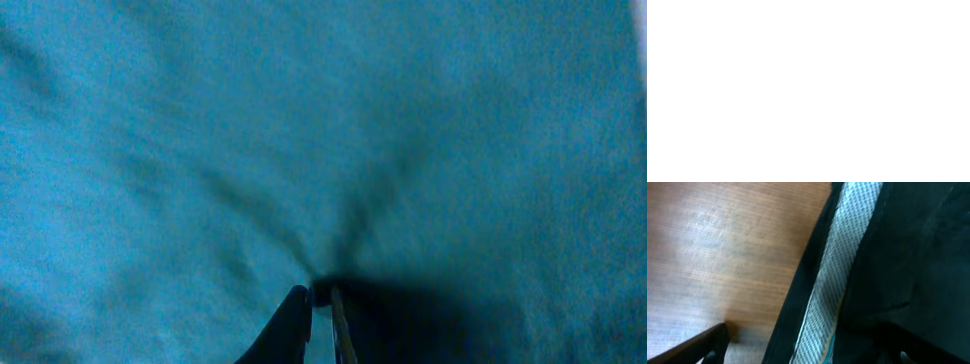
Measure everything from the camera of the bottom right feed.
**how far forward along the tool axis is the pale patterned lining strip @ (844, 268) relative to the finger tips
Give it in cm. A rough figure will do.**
2 cm

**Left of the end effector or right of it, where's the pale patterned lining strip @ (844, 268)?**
Right

